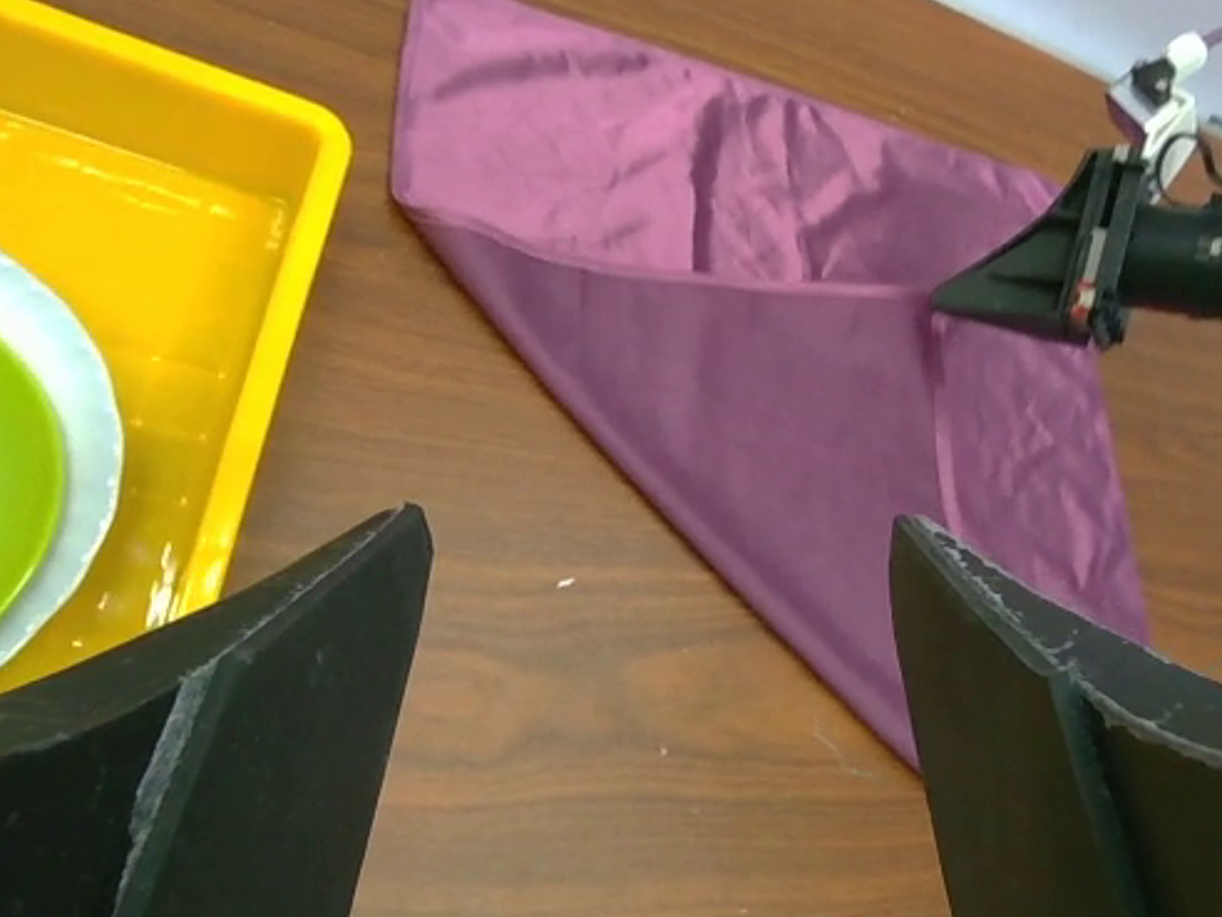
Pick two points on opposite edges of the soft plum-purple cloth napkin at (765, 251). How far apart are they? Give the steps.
Actual span ≈ 52.0 cm
Opposite edges: (536, 8), (1122, 632)
Apparent span = √((1122 - 536)² + (632 - 8)²) = 856 px
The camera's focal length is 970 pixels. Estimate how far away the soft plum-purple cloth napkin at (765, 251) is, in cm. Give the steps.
Distance from the camera = focal length · actual span / apparent span = 970 · 52.0 / 856 = 58.9 cm
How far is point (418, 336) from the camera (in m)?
0.45
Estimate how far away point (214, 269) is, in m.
0.41
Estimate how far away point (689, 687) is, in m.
0.46
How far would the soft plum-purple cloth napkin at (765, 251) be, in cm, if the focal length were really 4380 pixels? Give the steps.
Distance from the camera = focal length · actual span / apparent span = 4380 · 52.0 / 856 = 266.1 cm
